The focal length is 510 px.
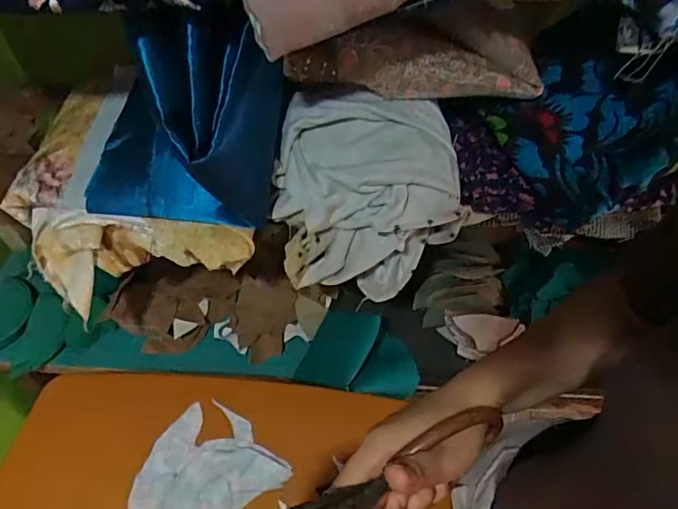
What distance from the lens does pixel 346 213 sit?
19.53 inches

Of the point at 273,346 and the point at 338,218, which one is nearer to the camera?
the point at 338,218

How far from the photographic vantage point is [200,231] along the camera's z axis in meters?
0.510

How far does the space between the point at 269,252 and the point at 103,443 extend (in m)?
0.341

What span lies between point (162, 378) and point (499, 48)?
502mm

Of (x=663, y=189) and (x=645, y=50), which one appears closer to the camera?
(x=645, y=50)

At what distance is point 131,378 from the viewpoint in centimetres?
58.5

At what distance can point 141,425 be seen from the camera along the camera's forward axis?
561mm

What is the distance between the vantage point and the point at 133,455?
0.550 meters

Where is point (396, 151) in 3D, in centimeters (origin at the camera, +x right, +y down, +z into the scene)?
(5.4, -9.6, 47.6)

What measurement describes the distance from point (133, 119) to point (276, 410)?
0.343 m

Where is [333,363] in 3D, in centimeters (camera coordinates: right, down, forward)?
(-0.7, 14.9, 69.1)

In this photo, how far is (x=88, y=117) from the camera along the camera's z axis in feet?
1.786

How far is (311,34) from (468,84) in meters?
0.196

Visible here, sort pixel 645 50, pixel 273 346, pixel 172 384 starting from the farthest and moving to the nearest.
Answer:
pixel 273 346 > pixel 172 384 > pixel 645 50

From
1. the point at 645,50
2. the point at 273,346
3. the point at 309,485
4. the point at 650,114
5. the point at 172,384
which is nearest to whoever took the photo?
the point at 645,50

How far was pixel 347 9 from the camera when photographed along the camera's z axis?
1.179 ft

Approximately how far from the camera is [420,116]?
19.75 inches

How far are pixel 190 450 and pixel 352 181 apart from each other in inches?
13.19

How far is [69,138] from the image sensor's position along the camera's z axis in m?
0.526

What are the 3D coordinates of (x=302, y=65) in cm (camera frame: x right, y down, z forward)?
(-3.4, -17.8, 47.8)

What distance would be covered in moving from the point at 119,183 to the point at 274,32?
240 mm

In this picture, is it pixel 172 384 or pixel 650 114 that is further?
pixel 172 384
